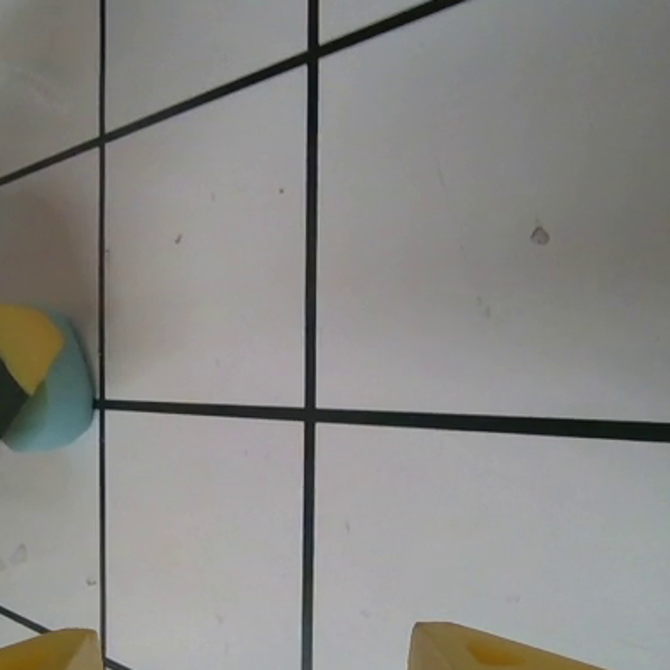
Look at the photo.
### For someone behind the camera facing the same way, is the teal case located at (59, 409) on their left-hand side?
yes

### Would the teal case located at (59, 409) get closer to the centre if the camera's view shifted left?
yes

